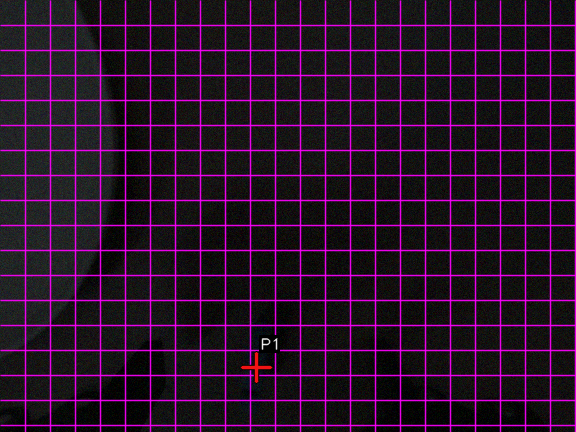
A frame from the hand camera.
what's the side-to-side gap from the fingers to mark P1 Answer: 0.3 centimetres to the left.
